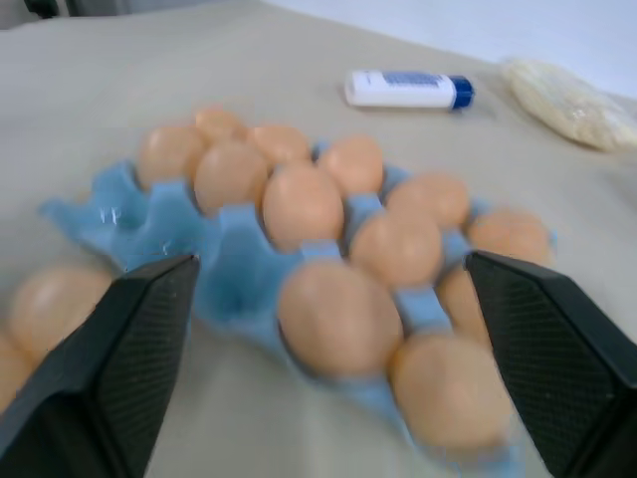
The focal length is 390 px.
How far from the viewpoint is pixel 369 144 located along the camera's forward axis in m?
0.26

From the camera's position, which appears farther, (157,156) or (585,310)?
(157,156)

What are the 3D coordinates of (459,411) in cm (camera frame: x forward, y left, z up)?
(13.9, -5.3, -6.2)

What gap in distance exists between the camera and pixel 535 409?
0.07 metres

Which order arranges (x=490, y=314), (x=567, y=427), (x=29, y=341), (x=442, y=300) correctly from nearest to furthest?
(x=567, y=427) → (x=490, y=314) → (x=29, y=341) → (x=442, y=300)

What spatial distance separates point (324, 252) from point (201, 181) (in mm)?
89

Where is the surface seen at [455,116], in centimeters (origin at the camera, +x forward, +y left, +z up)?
(44.1, -16.2, 13.8)

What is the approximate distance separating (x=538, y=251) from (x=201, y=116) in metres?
0.23

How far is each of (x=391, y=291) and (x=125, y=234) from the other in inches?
5.55

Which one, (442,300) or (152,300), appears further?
(442,300)

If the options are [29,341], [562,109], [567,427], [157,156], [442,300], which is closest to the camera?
[567,427]

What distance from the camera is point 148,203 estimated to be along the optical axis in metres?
0.22

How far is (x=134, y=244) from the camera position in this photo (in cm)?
19.9

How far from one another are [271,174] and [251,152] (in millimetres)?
18

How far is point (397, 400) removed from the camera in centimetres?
15.5

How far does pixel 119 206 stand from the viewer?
0.759ft

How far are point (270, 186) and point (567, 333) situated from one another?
0.18 meters

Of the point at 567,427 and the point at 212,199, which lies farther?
the point at 212,199

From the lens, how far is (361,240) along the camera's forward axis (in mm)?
205

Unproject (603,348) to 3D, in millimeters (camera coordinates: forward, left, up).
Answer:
(59, -45, -17)

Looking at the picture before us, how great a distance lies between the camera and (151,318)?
71mm

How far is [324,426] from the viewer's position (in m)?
0.16

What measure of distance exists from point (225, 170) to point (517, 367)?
0.19 meters
